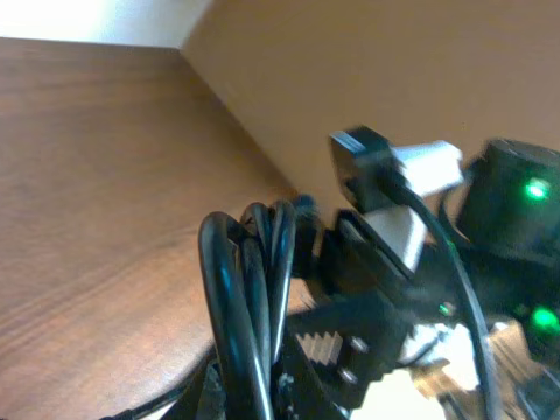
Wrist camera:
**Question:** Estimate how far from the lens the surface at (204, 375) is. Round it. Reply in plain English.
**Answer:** The surface at (204, 375) is at a depth of 3 in.

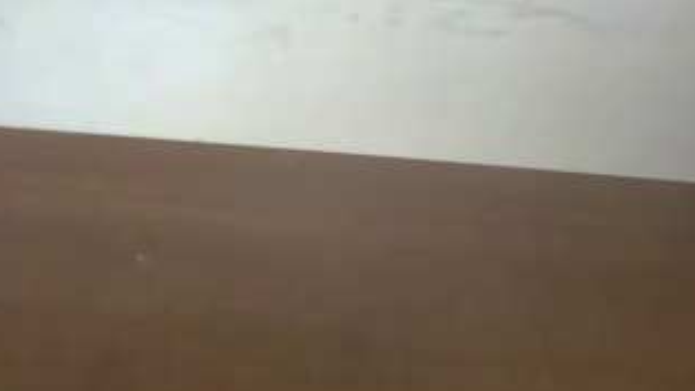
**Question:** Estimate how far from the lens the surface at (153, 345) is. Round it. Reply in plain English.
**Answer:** The surface at (153, 345) is at a depth of 15 in.

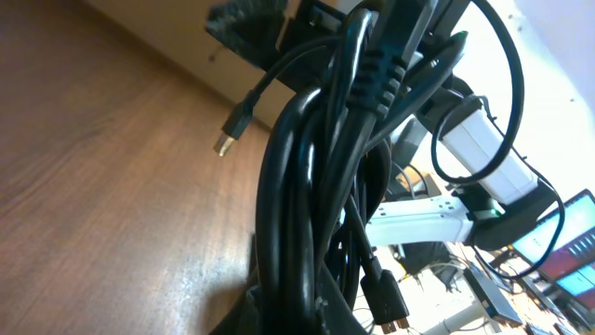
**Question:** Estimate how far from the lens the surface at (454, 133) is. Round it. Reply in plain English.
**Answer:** The surface at (454, 133) is at a depth of 13 in.

